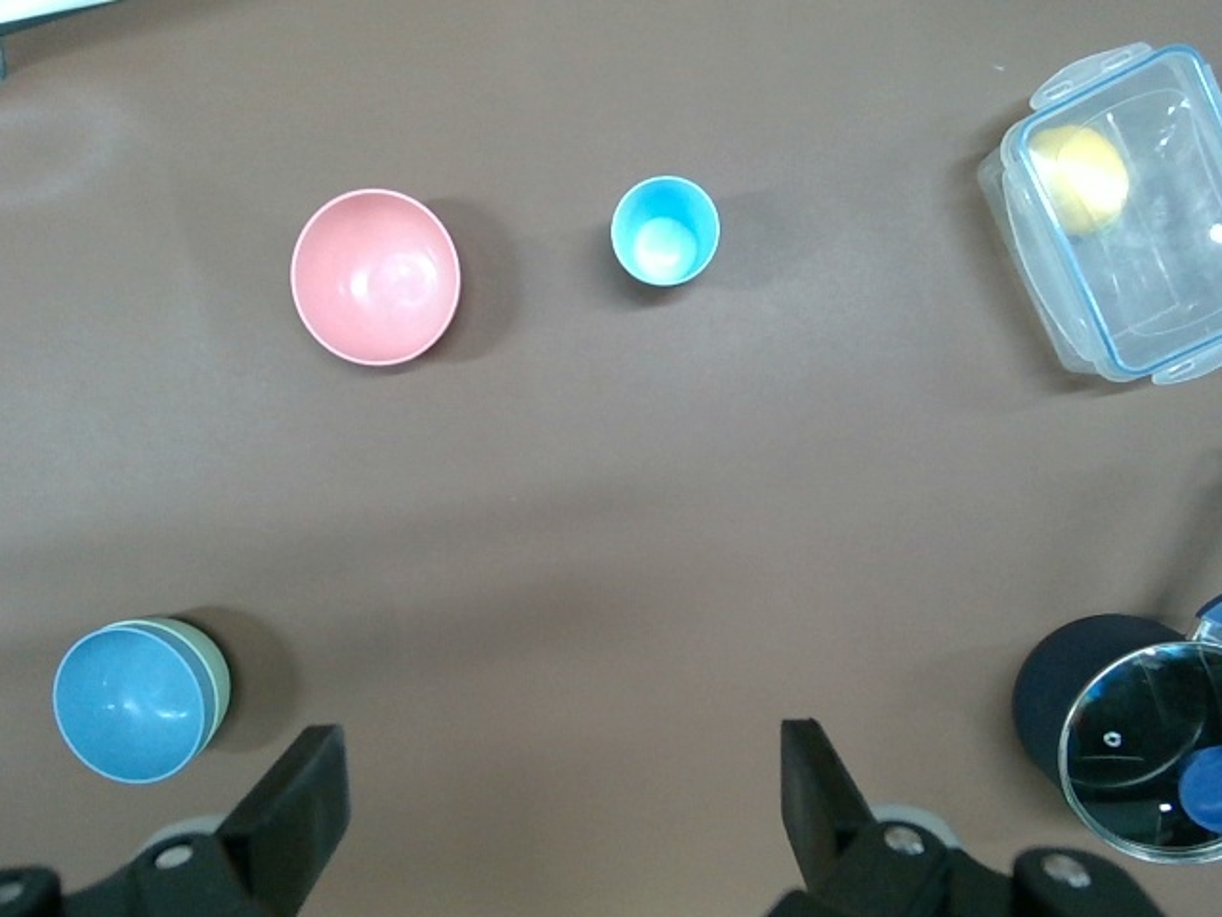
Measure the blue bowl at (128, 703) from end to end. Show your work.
True size ≈ 13.7 cm
Edges: (72, 648), (186, 762)
Size in the image = √((186 - 72)² + (762 - 648)²) = 161 px
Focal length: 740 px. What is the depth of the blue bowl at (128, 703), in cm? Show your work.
Depth = focal length × true size / size in the image = 740 × 13.7 / 161 = 63.0 cm
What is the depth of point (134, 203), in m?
0.630
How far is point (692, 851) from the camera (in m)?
0.659
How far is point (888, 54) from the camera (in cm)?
57.4
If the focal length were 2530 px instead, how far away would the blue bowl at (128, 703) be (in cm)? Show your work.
Depth = focal length × true size / size in the image = 2530 × 13.7 / 161 = 215.3 cm
